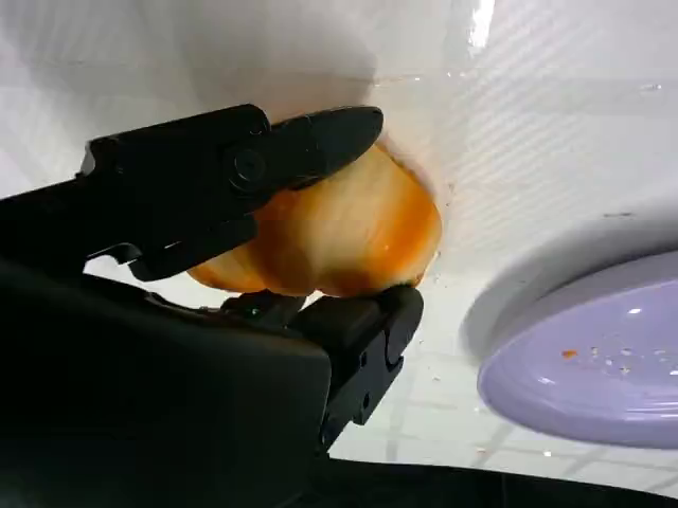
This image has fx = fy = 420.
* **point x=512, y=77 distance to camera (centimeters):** 12.2
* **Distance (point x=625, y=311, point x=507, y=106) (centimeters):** 12.9
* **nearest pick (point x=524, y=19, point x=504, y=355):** point x=524, y=19
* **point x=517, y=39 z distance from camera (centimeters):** 11.4
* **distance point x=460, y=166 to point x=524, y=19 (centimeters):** 5.0
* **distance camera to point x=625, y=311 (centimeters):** 19.5
